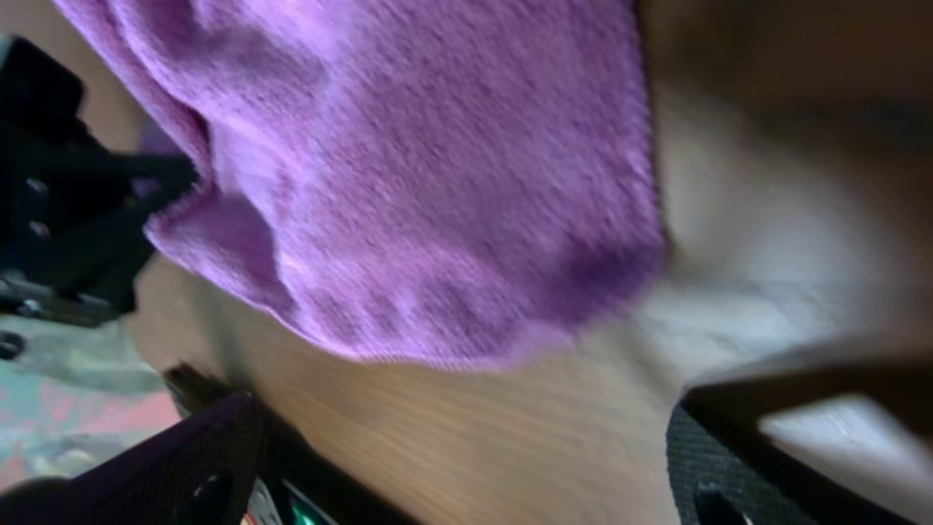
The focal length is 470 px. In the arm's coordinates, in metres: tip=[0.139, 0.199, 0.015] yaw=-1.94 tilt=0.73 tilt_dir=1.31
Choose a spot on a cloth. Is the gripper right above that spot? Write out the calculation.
Cloth: at (413, 133)
Spot straight below the gripper: (550, 355)
Offset right in the image ≈ -0.037 m
Offset up in the image ≈ 0.049 m
Image right, in the arm's axes = (cos(yaw), sin(yaw)) = (cos(-1.94), sin(-1.94)) = (-0.361, -0.933)
Image up, in the arm's axes = (-sin(yaw), cos(yaw)) = (0.933, -0.361)
Move = offset right × image right + offset up × image up = -0.037 × (-0.361, -0.933) + 0.049 × (0.933, -0.361) = (0.059, 0.017) m
Target = tip + move = (0.139, 0.199) + (0.059, 0.017) = (0.198, 0.216) m
Length of the move = √(0.059² + 0.017²) = 0.061 m
Lined up (within 0.02 m)? 0.061 ≥ 0.02, so no
